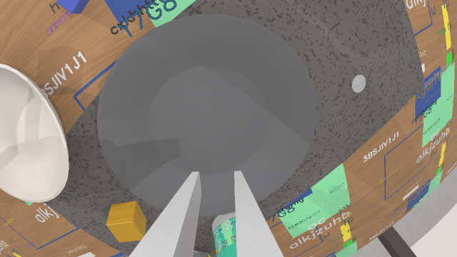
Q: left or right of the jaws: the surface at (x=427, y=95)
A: right
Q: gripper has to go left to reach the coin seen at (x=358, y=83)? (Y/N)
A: N
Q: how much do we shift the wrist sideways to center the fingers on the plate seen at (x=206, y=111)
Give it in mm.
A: 13 mm left
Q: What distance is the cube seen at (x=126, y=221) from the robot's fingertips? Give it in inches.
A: 5.4 in
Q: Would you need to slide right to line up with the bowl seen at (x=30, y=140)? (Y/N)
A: N
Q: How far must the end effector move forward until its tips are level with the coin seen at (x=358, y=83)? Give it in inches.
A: 4.2 in
